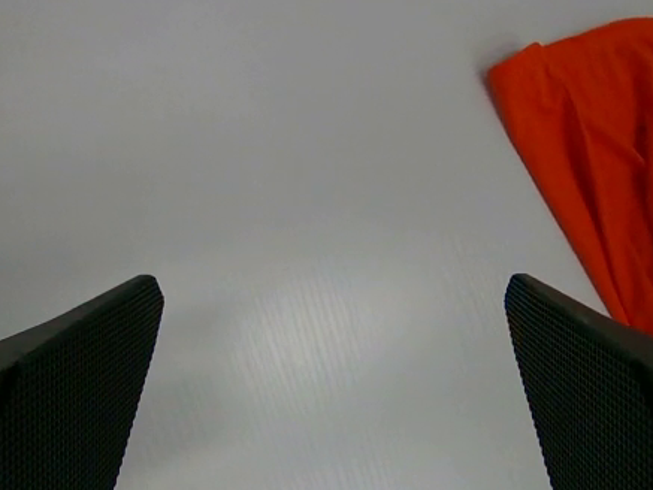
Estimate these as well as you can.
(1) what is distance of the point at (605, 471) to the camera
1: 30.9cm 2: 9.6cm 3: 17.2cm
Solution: 2
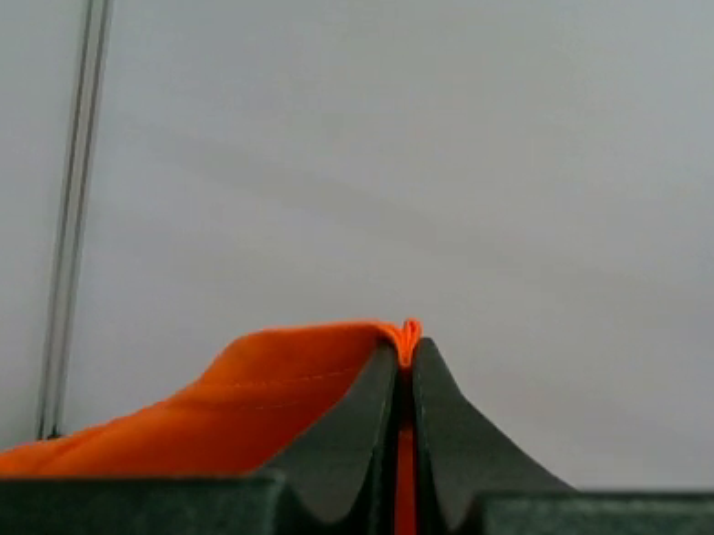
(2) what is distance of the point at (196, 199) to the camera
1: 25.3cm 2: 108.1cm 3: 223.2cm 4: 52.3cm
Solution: 2
